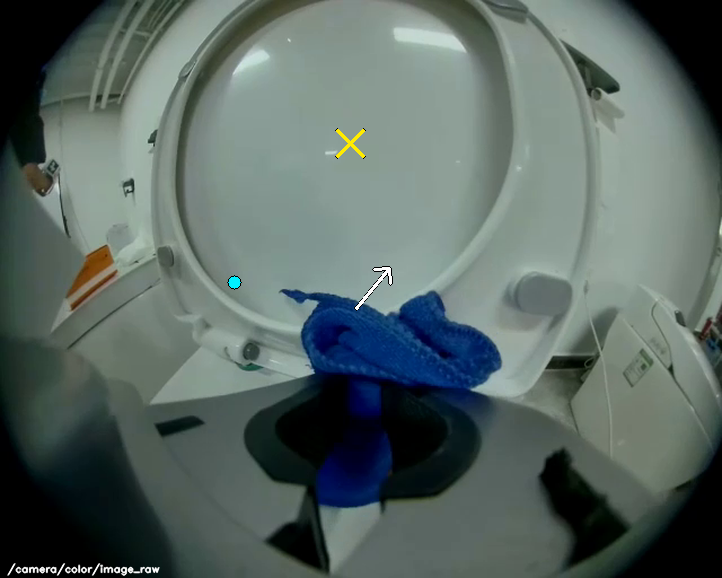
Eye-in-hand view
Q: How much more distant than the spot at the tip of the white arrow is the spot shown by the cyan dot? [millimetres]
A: 29
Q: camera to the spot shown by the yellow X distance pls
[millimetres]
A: 71
